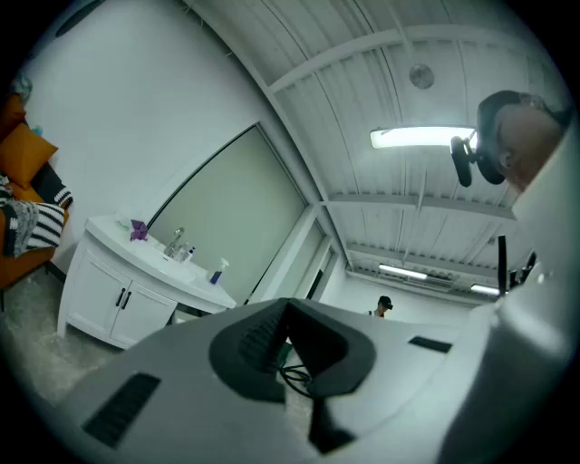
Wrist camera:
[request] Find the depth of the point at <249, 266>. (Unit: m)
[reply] Around 1.791 m.
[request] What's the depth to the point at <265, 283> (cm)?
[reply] I'd say 190.6 cm.
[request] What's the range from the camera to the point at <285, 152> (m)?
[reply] Approximately 1.760 m.
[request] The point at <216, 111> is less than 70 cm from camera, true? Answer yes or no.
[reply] No
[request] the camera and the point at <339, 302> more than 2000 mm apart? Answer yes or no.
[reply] Yes
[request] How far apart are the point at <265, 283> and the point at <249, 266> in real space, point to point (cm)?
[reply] Straight line: 35.0 cm.
